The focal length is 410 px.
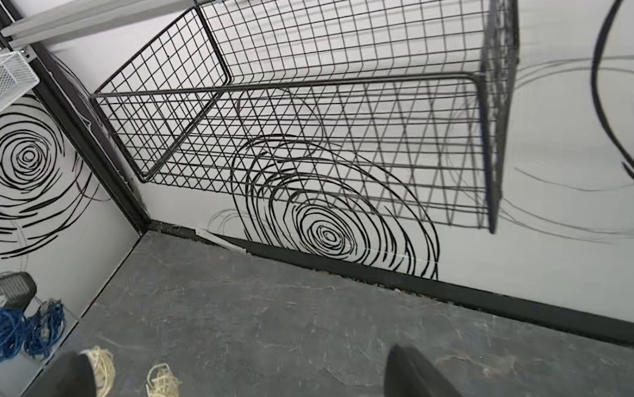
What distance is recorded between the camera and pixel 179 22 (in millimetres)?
448

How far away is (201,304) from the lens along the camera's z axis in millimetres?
632

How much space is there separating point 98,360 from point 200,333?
168 millimetres

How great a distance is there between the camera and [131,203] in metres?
0.798

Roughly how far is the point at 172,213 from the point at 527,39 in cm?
65.4

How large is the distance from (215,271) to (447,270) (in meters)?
0.341

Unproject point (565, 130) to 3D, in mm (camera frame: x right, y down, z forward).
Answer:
(206, -58, 390)

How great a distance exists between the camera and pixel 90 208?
2.427 ft

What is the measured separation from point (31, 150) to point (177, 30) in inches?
14.99

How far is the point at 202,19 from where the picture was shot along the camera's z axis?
372 mm

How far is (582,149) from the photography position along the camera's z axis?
0.397 metres

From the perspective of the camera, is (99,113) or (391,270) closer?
(99,113)

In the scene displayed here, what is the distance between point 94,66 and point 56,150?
0.599 feet

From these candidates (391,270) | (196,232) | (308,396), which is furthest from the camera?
(196,232)

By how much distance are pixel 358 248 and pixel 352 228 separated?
3.6 cm

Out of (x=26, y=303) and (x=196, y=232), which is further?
(x=196, y=232)

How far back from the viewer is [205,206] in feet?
2.376

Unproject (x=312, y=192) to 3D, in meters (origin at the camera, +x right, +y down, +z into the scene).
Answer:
(-0.011, -0.011, 0.588)

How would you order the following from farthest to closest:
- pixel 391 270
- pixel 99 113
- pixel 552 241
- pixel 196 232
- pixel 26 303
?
pixel 196 232, pixel 391 270, pixel 552 241, pixel 99 113, pixel 26 303

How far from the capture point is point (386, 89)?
16.60 inches

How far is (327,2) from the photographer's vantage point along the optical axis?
1.157ft

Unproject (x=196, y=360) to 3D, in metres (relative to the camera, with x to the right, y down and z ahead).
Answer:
(-0.170, 0.204, 0.572)

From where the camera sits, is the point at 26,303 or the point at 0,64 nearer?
the point at 26,303
